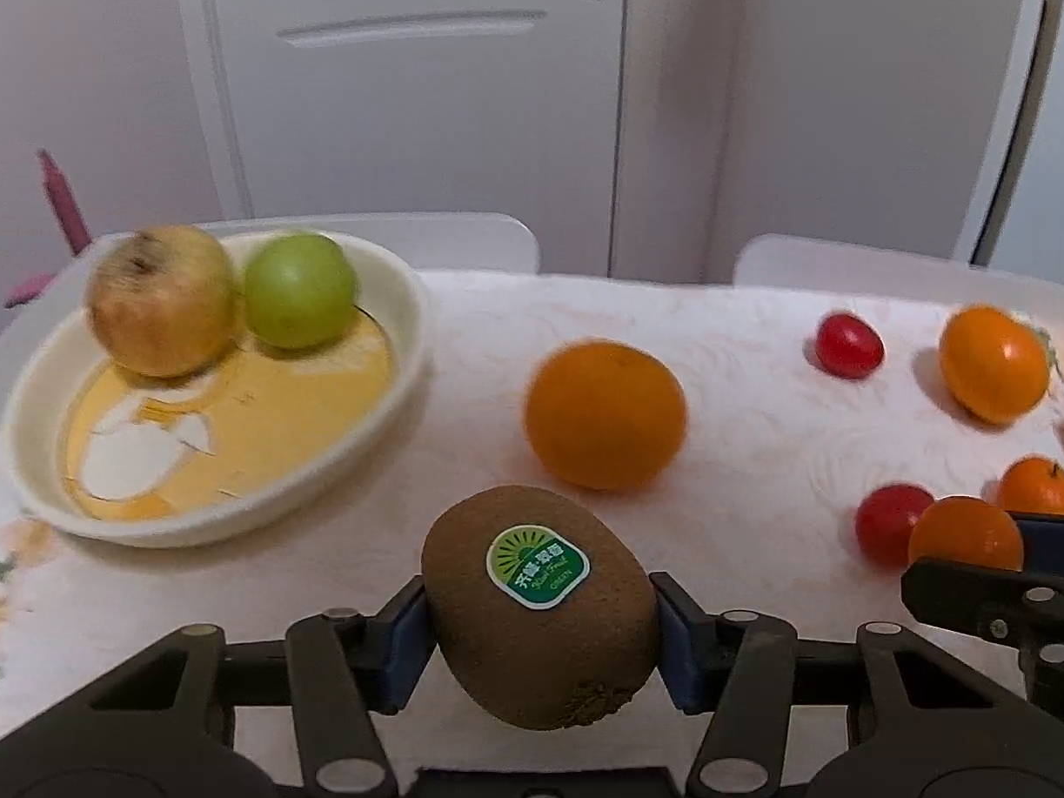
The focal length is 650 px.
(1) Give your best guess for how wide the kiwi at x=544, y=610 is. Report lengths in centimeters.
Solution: 4.4cm
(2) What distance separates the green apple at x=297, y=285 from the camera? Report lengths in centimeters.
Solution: 25.4cm
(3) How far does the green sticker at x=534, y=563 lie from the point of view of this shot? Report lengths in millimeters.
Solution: 127mm
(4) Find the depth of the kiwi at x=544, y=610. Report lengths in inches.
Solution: 4.8in
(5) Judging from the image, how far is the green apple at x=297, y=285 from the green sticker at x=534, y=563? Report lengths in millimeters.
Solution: 186mm
